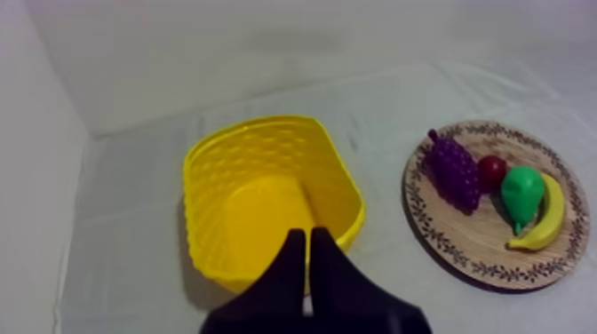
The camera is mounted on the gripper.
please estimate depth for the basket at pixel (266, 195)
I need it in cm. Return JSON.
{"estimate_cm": 52.0}
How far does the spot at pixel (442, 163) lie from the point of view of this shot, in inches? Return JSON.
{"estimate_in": 18.3}
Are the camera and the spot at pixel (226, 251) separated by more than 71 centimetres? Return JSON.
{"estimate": false}
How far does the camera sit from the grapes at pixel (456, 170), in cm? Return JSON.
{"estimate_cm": 45.1}
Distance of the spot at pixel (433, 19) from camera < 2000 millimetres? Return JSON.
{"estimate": true}
